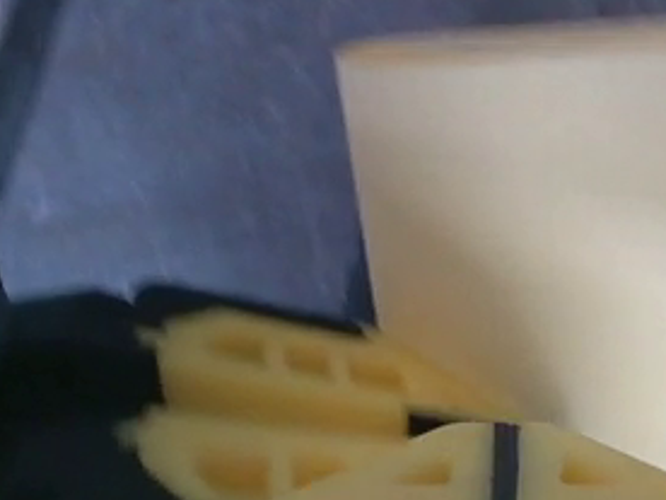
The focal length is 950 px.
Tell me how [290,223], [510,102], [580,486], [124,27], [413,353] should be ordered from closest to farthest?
[580,486] < [510,102] < [413,353] < [290,223] < [124,27]

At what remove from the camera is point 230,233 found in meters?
0.212

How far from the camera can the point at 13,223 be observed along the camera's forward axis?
0.292m

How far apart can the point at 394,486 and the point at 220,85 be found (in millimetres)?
138

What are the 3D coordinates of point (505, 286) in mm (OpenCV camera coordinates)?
(28, 6, 153)

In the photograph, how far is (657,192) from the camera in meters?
0.127

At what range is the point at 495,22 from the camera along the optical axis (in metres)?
0.146

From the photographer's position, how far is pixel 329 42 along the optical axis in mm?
176

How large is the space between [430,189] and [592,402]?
0.144ft

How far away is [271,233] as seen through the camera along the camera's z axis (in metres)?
0.201

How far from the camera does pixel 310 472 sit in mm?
131

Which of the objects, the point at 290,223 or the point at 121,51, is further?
the point at 121,51

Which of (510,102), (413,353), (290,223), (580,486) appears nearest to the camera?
(580,486)

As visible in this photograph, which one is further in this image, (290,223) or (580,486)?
(290,223)

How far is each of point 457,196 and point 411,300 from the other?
23 mm

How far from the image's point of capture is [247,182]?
8.02 inches

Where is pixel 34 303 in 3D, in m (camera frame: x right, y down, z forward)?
(-0.044, 0.007, 0.157)

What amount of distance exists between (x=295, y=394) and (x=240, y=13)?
84mm

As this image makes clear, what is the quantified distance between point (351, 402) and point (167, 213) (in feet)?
0.309

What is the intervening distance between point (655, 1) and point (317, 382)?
77 millimetres

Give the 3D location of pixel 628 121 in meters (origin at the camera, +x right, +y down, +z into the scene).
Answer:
(0.042, -0.018, 0.128)

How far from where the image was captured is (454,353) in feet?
0.543

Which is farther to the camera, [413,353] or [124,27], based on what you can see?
[124,27]
